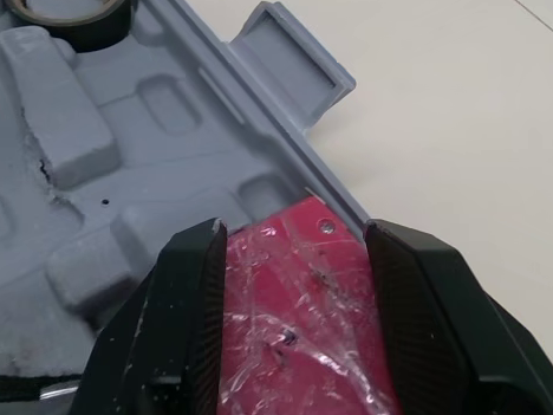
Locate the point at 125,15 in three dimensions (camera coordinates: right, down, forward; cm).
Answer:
(-5.0, -6.3, 15.0)

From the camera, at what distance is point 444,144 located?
0.162 m

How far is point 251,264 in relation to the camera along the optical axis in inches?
4.01

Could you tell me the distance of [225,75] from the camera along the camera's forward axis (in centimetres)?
13.7

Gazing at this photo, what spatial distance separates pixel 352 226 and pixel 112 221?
6.0cm

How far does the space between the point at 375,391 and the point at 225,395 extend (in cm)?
2.8

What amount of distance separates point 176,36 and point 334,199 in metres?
0.074

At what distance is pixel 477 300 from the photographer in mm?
67

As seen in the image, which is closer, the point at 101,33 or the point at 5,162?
the point at 5,162

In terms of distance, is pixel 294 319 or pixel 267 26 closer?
pixel 294 319

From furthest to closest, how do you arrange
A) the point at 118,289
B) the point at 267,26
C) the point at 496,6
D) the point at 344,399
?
the point at 496,6 > the point at 267,26 > the point at 118,289 > the point at 344,399

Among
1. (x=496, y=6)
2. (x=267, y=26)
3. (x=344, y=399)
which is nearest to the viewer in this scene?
(x=344, y=399)

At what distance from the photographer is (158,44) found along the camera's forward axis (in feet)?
0.488

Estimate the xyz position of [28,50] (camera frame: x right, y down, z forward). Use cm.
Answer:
(-7.2, -4.6, 13.1)

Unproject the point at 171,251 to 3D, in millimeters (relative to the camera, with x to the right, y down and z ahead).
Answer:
(-18, 8, 80)

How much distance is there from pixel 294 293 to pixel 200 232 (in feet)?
0.078

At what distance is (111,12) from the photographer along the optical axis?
0.476 ft

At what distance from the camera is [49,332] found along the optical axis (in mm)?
101

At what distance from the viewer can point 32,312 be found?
103mm

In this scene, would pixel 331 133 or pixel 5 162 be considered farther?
pixel 331 133

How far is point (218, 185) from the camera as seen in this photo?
0.126 metres

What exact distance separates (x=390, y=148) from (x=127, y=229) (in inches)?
3.53

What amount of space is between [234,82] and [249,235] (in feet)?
0.173
